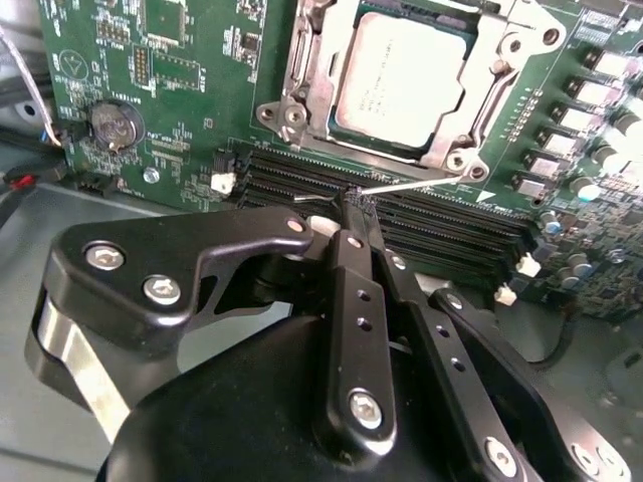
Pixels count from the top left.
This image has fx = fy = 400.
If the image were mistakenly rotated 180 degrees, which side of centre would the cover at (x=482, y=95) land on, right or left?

Left

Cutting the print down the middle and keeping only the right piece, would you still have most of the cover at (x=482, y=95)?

Yes

